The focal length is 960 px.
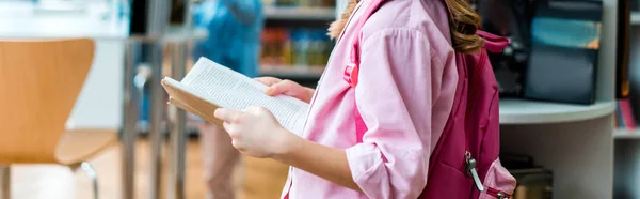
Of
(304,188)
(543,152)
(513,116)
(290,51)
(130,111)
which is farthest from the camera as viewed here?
(290,51)

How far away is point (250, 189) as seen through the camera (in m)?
4.46

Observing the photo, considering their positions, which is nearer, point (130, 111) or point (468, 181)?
point (468, 181)

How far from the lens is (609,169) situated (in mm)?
2307

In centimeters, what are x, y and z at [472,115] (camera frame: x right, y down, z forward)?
(23, 2, 143)

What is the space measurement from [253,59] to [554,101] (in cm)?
175

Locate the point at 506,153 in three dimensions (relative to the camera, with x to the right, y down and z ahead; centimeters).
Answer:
(45, 13, 233)

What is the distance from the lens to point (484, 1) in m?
2.21

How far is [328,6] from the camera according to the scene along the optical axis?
563 cm

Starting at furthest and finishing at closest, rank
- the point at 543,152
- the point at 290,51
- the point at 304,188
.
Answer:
the point at 290,51, the point at 543,152, the point at 304,188

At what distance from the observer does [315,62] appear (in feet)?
18.6

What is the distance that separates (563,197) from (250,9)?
1.69 m

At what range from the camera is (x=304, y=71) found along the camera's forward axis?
5676 mm

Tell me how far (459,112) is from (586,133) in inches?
41.4

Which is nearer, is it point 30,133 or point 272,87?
point 272,87

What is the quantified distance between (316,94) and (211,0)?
2.49 m

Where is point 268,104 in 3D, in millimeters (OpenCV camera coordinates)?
(-84, 8, 1565)

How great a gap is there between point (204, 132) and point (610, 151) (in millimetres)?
1848

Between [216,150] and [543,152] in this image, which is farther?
[216,150]

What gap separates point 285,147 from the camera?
1.27 metres

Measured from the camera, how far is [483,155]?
4.73ft

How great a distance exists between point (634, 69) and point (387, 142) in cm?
217

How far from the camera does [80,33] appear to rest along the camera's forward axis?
306cm
